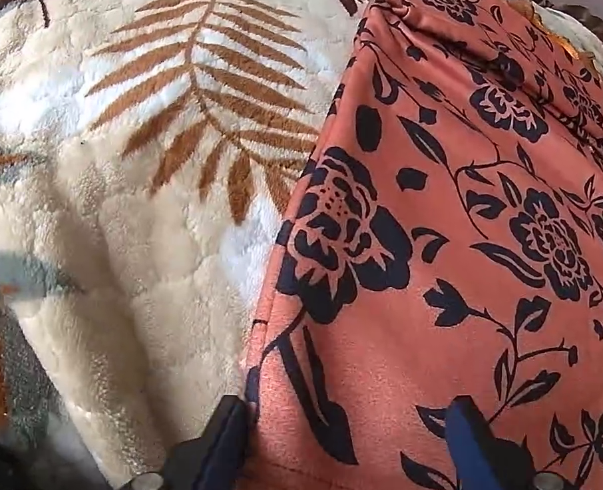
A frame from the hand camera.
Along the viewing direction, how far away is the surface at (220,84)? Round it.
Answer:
From the viewpoint of this photo, the surface at (220,84) is 7 inches away.
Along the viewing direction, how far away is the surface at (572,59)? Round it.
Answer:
From the viewpoint of this photo, the surface at (572,59) is 14 inches away.
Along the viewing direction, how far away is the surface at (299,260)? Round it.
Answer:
From the viewpoint of this photo, the surface at (299,260) is 5 inches away.
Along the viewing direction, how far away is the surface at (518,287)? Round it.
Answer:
From the viewpoint of this photo, the surface at (518,287) is 7 inches away.
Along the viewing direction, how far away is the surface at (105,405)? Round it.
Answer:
From the viewpoint of this photo, the surface at (105,405) is 4 inches away.
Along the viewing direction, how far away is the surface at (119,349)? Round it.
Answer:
From the viewpoint of this photo, the surface at (119,349) is 4 inches away.
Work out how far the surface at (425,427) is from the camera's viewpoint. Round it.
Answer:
Relative to the camera, the surface at (425,427) sits at a depth of 5 inches.
